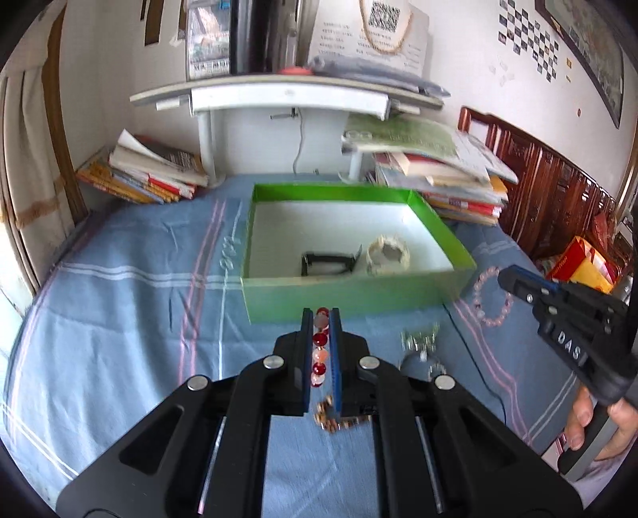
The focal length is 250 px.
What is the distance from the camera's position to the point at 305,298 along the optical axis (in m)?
0.24

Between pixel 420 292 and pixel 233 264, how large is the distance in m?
0.25

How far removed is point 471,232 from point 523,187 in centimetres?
63.1

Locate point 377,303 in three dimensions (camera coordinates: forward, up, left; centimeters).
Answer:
(26.4, -5.6, -6.5)

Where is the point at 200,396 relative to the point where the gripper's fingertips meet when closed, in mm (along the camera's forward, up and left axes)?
(-74, -7, 34)

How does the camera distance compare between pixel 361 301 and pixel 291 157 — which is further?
pixel 291 157

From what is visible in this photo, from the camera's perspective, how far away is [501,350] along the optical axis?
9.64 inches

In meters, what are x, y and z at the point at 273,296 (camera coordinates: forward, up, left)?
(0.229, -0.042, 0.043)

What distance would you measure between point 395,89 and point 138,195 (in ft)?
1.67

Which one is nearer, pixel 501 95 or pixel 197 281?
pixel 197 281

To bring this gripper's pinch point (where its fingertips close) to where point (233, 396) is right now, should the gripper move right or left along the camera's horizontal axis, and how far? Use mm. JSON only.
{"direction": "left", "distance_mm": 23}

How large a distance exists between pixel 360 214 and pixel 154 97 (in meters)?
0.37

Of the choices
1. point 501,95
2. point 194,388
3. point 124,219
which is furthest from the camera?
point 501,95

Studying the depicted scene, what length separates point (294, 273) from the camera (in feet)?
1.04

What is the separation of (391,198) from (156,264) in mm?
400

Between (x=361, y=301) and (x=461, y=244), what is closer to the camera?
(x=361, y=301)

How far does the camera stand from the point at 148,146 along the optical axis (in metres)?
0.41

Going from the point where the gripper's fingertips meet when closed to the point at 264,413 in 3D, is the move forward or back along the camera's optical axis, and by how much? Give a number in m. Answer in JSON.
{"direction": "back", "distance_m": 0.076}

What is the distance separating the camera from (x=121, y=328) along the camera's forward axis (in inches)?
8.66

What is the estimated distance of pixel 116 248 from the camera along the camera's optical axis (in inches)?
12.59

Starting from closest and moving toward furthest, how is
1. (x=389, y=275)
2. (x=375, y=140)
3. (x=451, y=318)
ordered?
(x=389, y=275)
(x=451, y=318)
(x=375, y=140)

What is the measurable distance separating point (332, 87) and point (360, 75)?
0.08 meters

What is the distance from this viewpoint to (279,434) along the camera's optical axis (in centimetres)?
17.4

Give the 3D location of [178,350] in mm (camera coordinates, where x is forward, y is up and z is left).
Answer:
(221, -107, 154)

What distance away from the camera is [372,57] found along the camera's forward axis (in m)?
0.34

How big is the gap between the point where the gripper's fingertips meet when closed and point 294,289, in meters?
0.10

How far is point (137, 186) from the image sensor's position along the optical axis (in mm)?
385
